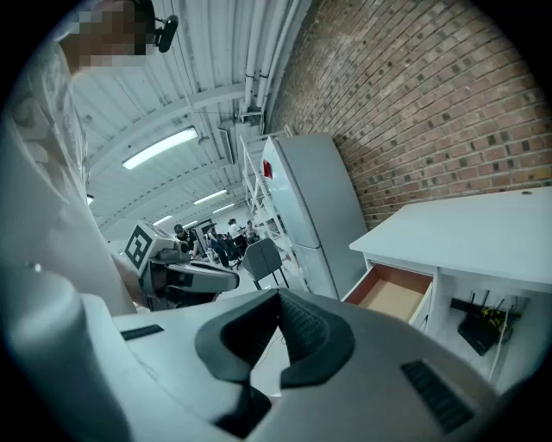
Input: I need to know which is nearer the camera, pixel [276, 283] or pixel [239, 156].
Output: Pixel [276, 283]
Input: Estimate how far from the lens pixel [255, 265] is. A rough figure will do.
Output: 4 feet
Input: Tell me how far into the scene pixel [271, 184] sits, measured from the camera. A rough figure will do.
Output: 4 feet
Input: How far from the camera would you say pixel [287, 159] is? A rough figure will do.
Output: 3 feet
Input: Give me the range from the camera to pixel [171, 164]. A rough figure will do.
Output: 8 feet
